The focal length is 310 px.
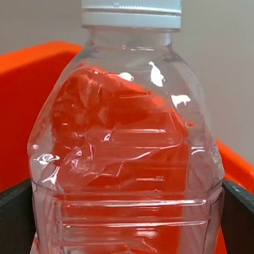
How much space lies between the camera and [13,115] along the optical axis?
31.7 cm

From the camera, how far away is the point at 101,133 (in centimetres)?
12.7

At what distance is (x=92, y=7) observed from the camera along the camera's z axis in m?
0.124

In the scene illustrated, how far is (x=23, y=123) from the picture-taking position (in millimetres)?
345

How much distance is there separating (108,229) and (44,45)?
0.250 metres

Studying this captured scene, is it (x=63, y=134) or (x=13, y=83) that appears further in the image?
(x=13, y=83)

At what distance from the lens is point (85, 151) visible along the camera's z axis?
0.415ft

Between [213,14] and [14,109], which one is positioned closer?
[14,109]

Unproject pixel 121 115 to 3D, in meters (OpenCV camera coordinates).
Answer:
(-0.002, -0.005, 0.127)

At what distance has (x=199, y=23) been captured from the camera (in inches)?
21.97

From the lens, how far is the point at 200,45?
1.862 feet

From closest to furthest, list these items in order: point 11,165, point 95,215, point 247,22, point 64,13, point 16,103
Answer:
1. point 95,215
2. point 16,103
3. point 11,165
4. point 247,22
5. point 64,13

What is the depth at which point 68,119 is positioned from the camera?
129mm

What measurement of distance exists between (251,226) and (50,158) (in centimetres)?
8.0

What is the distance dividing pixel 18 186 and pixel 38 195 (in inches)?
0.45

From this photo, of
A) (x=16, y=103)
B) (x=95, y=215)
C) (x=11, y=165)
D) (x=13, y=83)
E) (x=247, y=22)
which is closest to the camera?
(x=95, y=215)

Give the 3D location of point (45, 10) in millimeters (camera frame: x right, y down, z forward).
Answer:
(-130, -188, 523)

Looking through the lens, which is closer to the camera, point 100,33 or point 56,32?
point 100,33

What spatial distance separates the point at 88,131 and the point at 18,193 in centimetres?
3.7

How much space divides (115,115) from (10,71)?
0.181m

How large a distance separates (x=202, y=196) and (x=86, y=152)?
0.167ft

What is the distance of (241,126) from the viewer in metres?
0.568

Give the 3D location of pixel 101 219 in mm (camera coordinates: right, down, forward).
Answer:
(-10, 37, 124)
